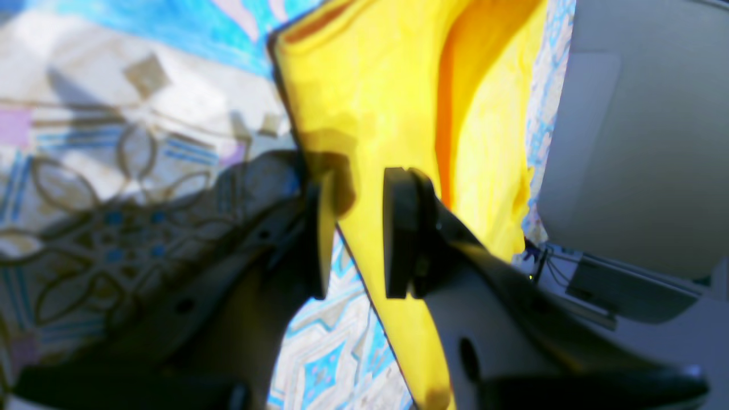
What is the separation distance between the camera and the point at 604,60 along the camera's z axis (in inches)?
23.80

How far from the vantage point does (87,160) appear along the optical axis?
6.4cm

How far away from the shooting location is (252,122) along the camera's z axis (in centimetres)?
9.3

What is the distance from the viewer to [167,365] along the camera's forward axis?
0.05 m

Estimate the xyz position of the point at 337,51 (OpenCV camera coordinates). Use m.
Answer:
(-0.012, -0.056, 0.111)

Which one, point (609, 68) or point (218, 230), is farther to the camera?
point (609, 68)

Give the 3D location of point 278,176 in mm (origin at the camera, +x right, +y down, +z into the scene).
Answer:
(-31, -11, 105)

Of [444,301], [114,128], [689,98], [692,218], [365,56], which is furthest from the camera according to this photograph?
[692,218]

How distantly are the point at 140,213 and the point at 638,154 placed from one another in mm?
932

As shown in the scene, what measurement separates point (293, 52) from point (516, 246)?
721 mm

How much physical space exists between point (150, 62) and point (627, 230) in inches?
45.11

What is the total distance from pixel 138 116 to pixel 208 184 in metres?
0.02

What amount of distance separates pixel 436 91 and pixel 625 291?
5.374 feet

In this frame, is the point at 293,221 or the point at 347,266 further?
the point at 347,266

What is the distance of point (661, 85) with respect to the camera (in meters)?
0.59

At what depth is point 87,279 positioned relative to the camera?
0.224 feet

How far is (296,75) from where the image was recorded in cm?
9.8

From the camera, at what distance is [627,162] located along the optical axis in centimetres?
73.4

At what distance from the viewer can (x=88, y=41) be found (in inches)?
2.39

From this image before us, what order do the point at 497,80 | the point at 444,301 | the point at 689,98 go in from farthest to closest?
1. the point at 689,98
2. the point at 497,80
3. the point at 444,301

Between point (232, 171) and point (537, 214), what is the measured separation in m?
1.10

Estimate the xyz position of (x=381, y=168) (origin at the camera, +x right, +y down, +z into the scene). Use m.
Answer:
(0.006, -0.019, 0.153)

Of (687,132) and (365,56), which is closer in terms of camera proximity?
(365,56)
